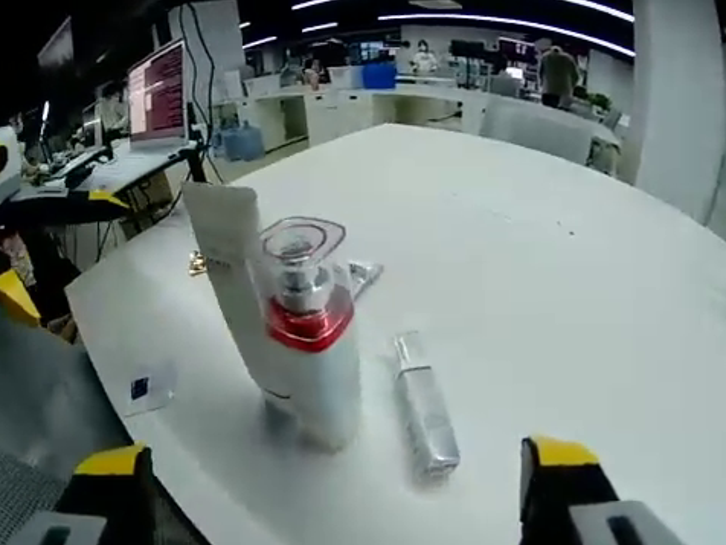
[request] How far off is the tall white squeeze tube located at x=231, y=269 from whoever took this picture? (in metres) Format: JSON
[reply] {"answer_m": 0.157}
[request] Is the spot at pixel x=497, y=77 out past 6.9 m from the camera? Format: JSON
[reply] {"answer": false}
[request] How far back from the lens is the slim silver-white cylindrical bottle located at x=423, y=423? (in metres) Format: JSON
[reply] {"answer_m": 0.196}
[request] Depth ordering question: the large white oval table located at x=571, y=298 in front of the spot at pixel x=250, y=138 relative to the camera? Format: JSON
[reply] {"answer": true}
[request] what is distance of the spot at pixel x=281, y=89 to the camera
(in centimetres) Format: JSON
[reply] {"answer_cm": 328.5}
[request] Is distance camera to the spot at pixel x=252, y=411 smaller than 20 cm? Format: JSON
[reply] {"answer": false}
